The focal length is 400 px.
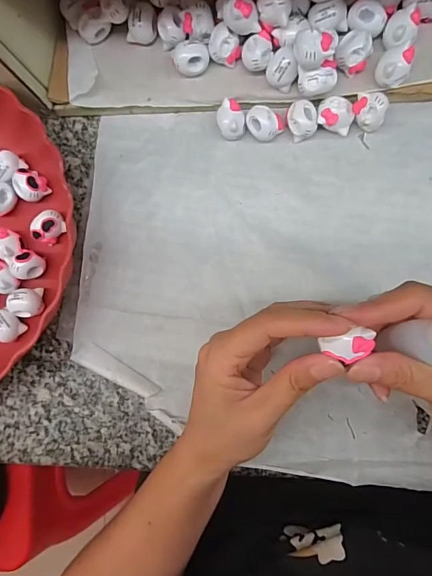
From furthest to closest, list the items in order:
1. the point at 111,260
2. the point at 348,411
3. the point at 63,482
the point at 63,482
the point at 111,260
the point at 348,411

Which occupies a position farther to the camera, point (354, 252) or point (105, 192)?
point (105, 192)

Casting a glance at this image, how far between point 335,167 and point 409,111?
0.209ft

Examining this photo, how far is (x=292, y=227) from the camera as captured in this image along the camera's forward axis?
287 millimetres

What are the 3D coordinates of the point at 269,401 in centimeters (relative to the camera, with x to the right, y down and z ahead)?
(2.7, 5.9, 20.5)

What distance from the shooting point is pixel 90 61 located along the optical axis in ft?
0.999

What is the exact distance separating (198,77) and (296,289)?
0.171 metres

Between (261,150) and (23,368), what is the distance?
249 millimetres

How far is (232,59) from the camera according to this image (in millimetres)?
284

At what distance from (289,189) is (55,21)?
21.8cm

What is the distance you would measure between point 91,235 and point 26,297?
6.6 centimetres

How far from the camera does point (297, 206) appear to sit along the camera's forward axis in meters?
0.288

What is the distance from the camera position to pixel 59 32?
1.000 ft

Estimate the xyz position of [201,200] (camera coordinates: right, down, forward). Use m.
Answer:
(-0.011, -0.066, 0.298)

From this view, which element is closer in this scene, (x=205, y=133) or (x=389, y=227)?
(x=389, y=227)

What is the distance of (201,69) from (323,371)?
22.7 centimetres

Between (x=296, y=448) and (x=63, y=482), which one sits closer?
(x=296, y=448)

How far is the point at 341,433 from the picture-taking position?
272 mm

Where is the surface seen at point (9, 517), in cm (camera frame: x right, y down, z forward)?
(-29.8, 33.2, 57.3)

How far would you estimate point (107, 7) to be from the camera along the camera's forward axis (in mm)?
279

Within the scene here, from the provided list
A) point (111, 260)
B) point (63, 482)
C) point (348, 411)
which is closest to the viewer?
point (348, 411)

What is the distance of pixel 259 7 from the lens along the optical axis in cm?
26.2

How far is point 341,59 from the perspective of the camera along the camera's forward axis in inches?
10.50
